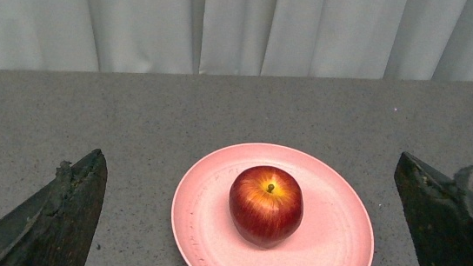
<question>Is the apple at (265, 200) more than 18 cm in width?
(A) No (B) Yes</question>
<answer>(A)</answer>
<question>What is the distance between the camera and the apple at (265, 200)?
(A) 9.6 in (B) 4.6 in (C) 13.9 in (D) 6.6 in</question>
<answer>(C)</answer>
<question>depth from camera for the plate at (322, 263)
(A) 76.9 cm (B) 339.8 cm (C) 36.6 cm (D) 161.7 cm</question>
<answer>(C)</answer>
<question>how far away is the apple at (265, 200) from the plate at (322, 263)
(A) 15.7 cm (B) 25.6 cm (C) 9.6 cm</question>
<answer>(C)</answer>
